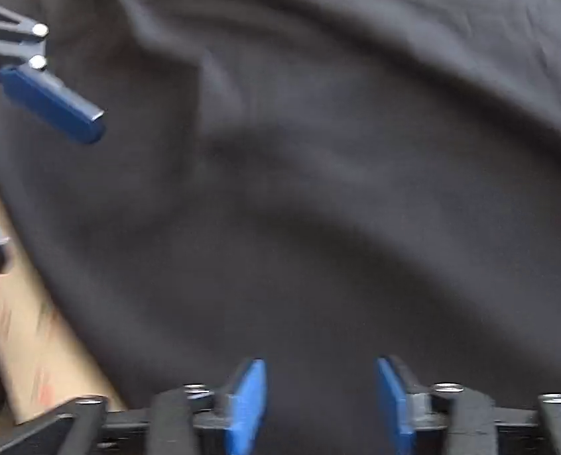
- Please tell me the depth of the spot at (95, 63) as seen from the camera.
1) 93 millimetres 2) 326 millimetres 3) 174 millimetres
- 2) 326 millimetres
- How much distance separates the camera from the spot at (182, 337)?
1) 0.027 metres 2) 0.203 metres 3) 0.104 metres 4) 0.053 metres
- 2) 0.203 metres
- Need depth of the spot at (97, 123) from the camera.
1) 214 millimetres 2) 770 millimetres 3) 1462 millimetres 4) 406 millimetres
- 1) 214 millimetres
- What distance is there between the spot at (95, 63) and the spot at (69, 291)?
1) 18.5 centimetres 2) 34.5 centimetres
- 1) 18.5 centimetres
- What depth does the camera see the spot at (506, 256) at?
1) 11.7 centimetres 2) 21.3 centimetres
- 2) 21.3 centimetres
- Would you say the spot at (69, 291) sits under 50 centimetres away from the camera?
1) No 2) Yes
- 2) Yes
